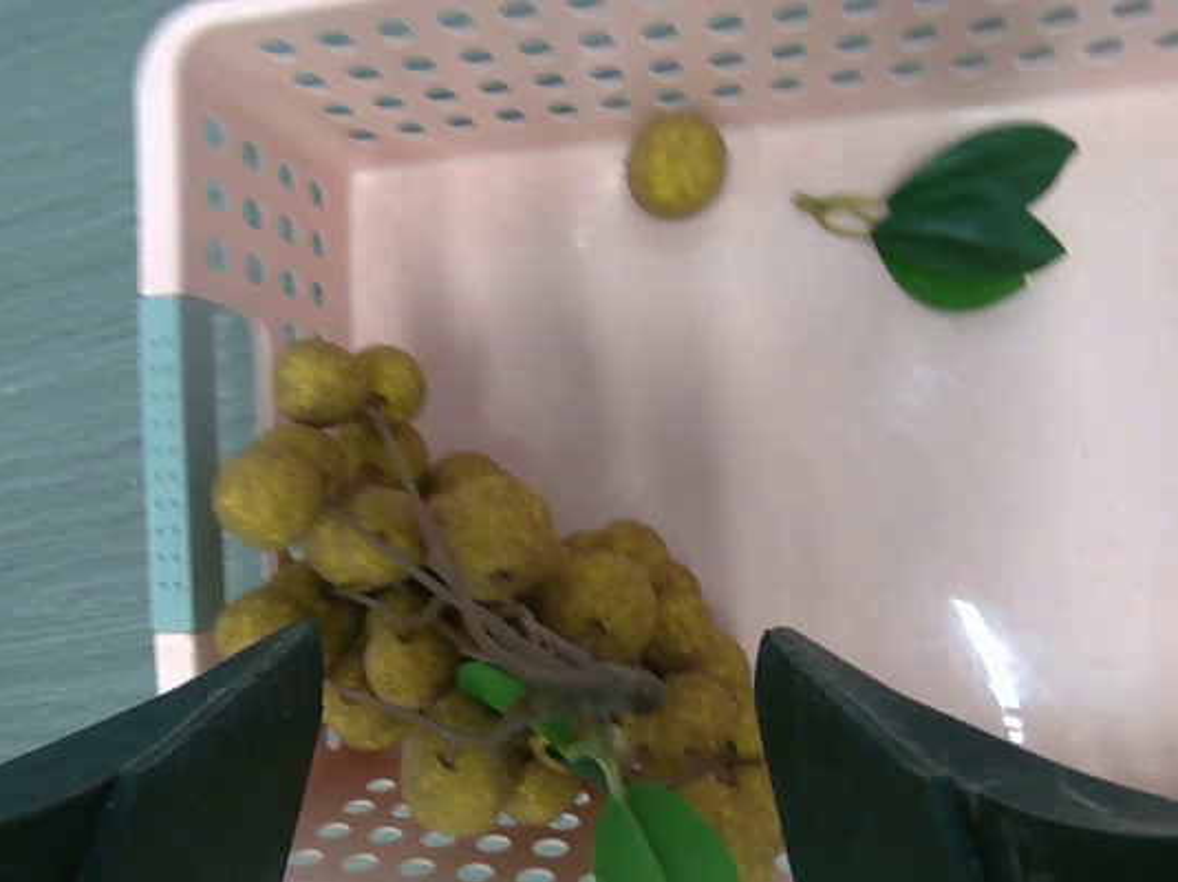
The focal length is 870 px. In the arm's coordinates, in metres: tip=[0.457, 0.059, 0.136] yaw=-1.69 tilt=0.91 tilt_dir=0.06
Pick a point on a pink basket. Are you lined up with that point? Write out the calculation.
Pink basket: pixel (1004, 506)
Spot straight below the gripper: (583, 623)
Error right in the picture: about 0.104 m
Error up in the picture: about 0.028 m
Picture right, in the arm's axes = (cos(yaw), sin(yaw)) = (cos(-1.69), sin(-1.69)) = (-0.119, -0.993)
Picture up, in the arm's axes = (-sin(yaw), cos(yaw)) = (0.993, -0.119)
Move = error right * picture right + error up * picture up = 0.104 * (-0.119, -0.993) + 0.028 * (0.993, -0.119) = (0.015, -0.107) m
New position = tip + move = (0.457, 0.059) + (0.015, -0.107) = (0.472, -0.048) m
Length of the move = sqrt(0.015^2 + (-0.107)^2) = 0.108 m
Lined up (within 0.02 m)? 0.108 >= 0.02, so no
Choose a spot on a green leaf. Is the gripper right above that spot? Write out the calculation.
Green leaf: pixel (665, 872)
Spot straight below the gripper: (583, 623)
Error right in the picture: about 0.021 m
Error up in the picture: about -0.042 m
Picture right, in the arm's axes = (cos(yaw), sin(yaw)) = (cos(-1.69), sin(-1.69)) = (-0.119, -0.993)
Picture up, in the arm's axes = (-sin(yaw), cos(yaw)) = (0.993, -0.119)
Move = error right * picture right + error up * picture up = 0.021 * (-0.119, -0.993) + (-0.042) * (0.993, -0.119) = (-0.044, -0.016) m
New position = tip + move = (0.457, 0.059) + (-0.044, -0.016) = (0.413, 0.043) m
Length of the move = sqrt((-0.044)^2 + (-0.016)^2) = 0.047 m
Lined up (within 0.02 m)? 0.047 >= 0.02, so no
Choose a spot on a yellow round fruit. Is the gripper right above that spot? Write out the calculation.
Yellow round fruit: pixel (676, 153)
Spot straight below the gripper: (583, 623)
Error right in the picture: about 0.018 m
Error up in the picture: about 0.120 m
Picture right, in the arm's axes = (cos(yaw), sin(yaw)) = (cos(-1.69), sin(-1.69)) = (-0.119, -0.993)
Picture up, in the arm's axes = (-sin(yaw), cos(yaw)) = (0.993, -0.119)
Move = error right * picture right + error up * picture up = 0.018 * (-0.119, -0.993) + 0.120 * (0.993, -0.119) = (0.117, -0.032) m
New position = tip + move = (0.457, 0.059) + (0.117, -0.032) = (0.574, 0.027) m
Length of the move = sqrt(0.117^2 + (-0.032)^2) = 0.121 m
Lined up (within 0.02 m)? 0.121 >= 0.02, so no
